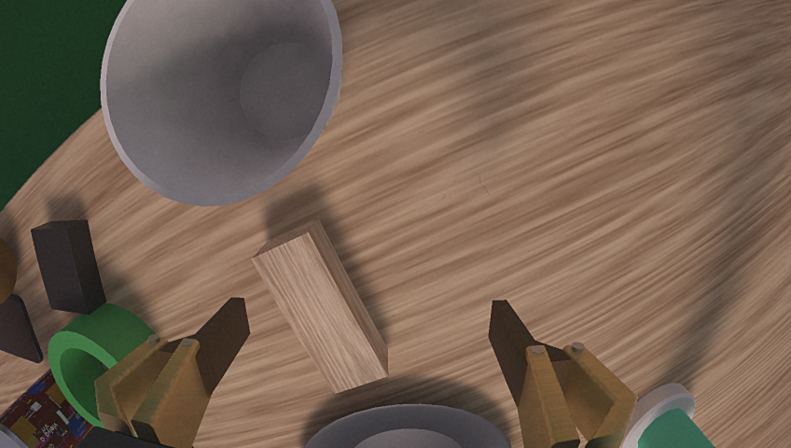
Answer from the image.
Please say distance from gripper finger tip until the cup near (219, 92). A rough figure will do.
approx. 14 cm
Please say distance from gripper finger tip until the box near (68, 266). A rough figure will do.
approx. 23 cm
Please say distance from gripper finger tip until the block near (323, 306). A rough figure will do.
approx. 5 cm
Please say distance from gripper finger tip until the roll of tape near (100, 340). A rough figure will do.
approx. 20 cm
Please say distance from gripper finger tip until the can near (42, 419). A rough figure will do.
approx. 30 cm
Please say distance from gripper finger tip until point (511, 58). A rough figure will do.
approx. 17 cm
